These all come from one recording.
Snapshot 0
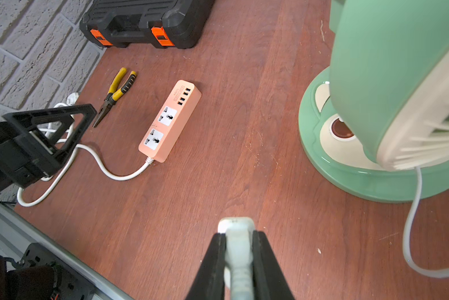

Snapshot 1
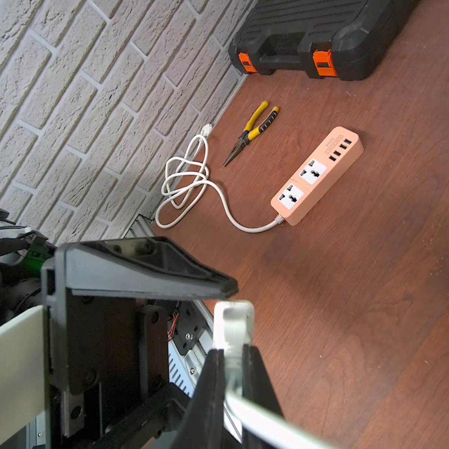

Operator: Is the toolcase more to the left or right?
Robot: right
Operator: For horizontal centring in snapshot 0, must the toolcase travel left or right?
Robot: right
